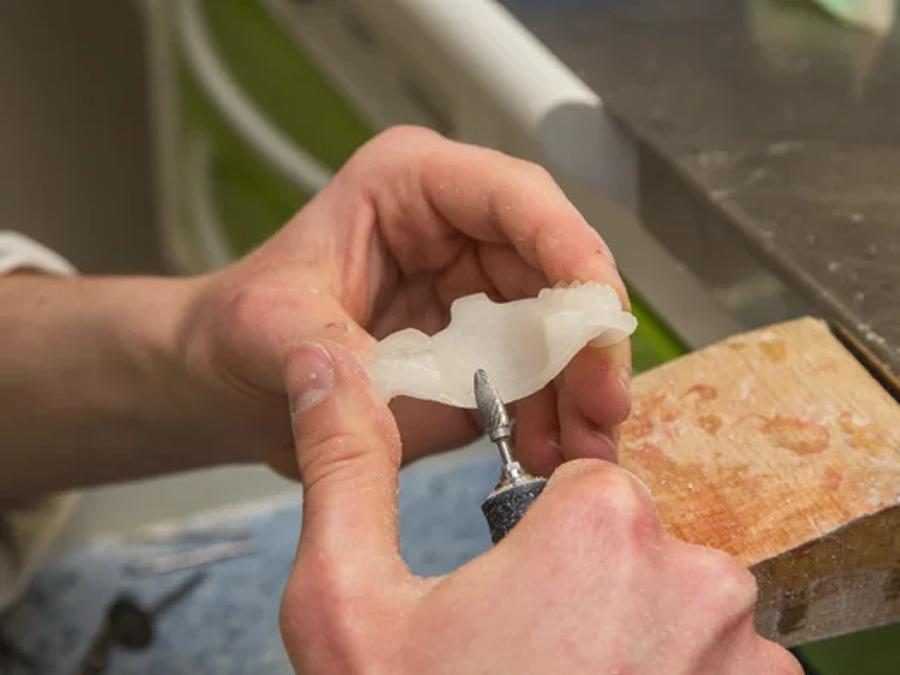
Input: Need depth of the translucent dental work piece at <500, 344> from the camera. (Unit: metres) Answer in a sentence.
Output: The depth of the translucent dental work piece at <500, 344> is 0.442 m.
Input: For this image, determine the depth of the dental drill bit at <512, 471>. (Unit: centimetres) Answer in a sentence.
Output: Looking through the camera, the dental drill bit at <512, 471> is about 40.3 cm away.
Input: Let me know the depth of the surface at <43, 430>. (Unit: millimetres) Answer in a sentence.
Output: The surface at <43, 430> has a depth from the camera of 606 mm.
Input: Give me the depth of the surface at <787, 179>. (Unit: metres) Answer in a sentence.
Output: Relative to the camera, the surface at <787, 179> sits at a depth of 0.529 m.
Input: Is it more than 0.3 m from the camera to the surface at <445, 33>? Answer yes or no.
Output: yes
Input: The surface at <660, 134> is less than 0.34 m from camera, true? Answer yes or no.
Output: no
